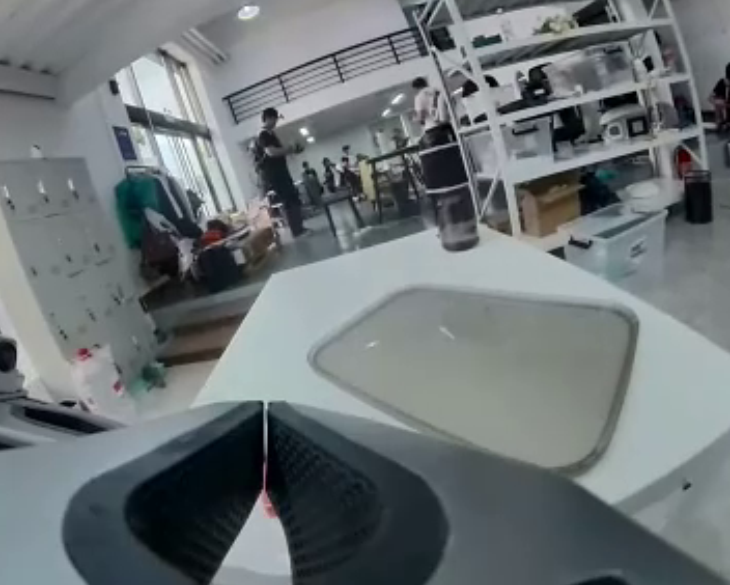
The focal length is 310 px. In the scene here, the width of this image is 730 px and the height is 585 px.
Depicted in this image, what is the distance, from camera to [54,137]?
171.0cm

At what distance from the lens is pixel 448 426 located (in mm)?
290

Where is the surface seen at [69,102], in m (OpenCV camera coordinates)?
(-2.785, -1.850, 1.805)

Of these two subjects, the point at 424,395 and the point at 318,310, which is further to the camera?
the point at 318,310

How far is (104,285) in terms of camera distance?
1.816 m

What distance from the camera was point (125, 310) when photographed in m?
1.999

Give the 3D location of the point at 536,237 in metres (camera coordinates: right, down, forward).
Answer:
(1.154, -0.335, 2.079)

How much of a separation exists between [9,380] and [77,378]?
1.984 m

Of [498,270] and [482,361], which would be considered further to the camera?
[498,270]

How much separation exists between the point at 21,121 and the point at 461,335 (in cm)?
336.6

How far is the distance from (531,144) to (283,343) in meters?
2.075

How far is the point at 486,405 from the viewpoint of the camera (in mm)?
301

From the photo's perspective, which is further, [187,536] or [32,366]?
[32,366]

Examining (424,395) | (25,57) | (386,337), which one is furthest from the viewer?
(25,57)

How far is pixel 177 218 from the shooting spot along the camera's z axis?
2.959 metres

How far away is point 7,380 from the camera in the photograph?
9.9 cm

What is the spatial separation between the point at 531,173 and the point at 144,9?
3233mm

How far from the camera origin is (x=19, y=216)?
112.4 centimetres

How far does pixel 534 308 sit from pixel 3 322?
2.834 m

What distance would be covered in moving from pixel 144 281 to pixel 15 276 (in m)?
1.587

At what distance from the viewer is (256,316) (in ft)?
2.153

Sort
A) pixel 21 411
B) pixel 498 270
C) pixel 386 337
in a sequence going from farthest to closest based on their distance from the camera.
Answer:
pixel 498 270 > pixel 386 337 > pixel 21 411

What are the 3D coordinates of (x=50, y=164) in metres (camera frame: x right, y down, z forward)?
(-2.187, -0.881, 1.375)
